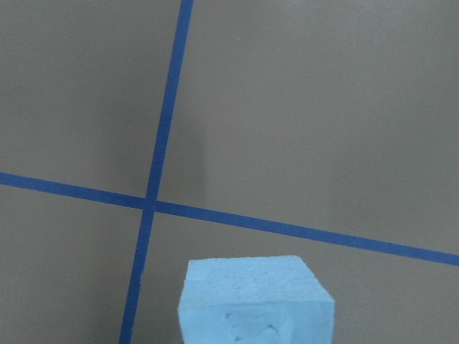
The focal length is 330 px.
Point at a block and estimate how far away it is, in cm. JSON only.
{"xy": [255, 300], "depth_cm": 10.2}
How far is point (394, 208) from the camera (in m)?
0.300
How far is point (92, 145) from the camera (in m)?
0.282
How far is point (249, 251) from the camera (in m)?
0.294
